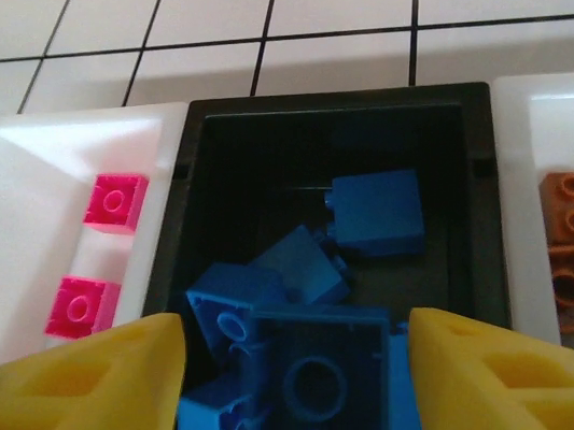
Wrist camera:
Point to a white tray, then give the depth in m.

5,195, 0.223 m

